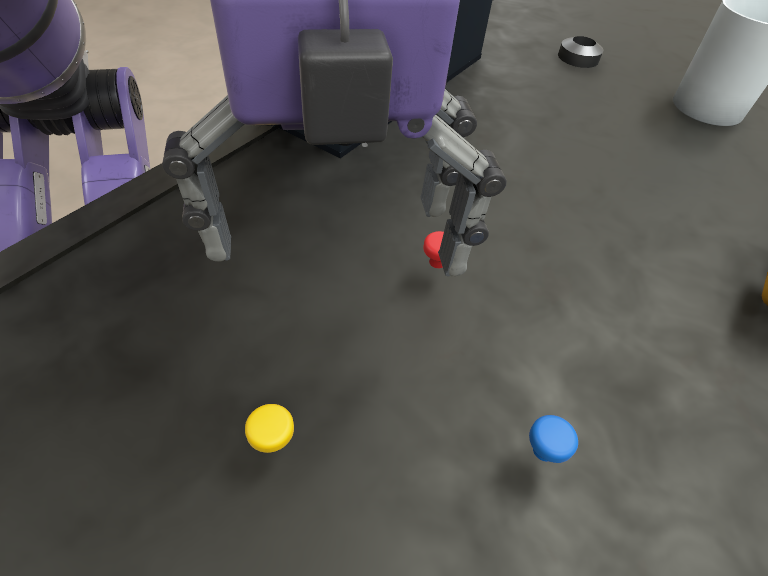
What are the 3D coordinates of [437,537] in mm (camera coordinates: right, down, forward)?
(34, 158, 317)

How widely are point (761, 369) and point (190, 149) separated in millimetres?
466

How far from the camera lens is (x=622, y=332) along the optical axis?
43.4 centimetres

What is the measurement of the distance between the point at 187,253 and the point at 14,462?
8.13 inches

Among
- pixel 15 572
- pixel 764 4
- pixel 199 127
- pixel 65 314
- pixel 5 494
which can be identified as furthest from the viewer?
pixel 764 4

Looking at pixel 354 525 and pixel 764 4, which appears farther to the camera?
pixel 764 4

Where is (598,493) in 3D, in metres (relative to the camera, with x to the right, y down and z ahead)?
(0.147, 0.141, 0.341)

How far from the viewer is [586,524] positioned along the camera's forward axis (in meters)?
0.328

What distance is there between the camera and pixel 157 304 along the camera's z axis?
42.0 centimetres

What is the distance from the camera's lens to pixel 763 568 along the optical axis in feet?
1.041

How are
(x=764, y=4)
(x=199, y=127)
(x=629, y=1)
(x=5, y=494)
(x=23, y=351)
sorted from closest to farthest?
(x=199, y=127) → (x=5, y=494) → (x=23, y=351) → (x=764, y=4) → (x=629, y=1)

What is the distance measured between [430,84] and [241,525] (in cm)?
27.9

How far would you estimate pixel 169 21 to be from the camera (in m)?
2.824

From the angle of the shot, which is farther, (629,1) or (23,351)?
(629,1)

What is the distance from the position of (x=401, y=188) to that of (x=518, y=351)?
226mm

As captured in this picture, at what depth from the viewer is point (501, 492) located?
338mm

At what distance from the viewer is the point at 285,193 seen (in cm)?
52.5

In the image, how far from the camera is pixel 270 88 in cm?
19.3

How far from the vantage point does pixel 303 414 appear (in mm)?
365

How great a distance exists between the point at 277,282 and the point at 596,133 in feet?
1.510

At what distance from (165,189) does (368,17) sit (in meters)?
0.394

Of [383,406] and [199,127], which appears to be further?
[383,406]

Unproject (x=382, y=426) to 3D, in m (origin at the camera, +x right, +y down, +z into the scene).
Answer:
(-0.001, 0.101, 0.363)
